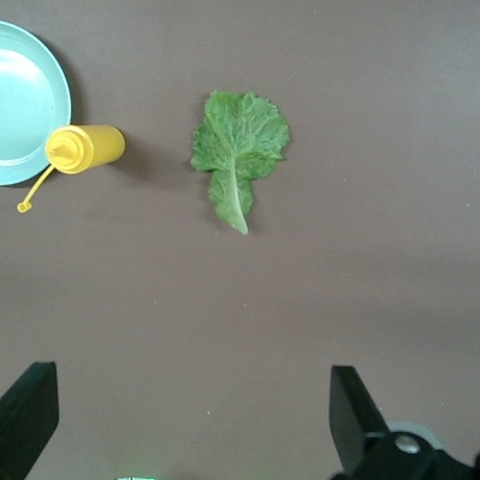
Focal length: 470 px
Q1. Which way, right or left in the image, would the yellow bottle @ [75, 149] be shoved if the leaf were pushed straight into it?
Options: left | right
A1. left

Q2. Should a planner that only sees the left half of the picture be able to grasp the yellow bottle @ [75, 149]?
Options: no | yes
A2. yes

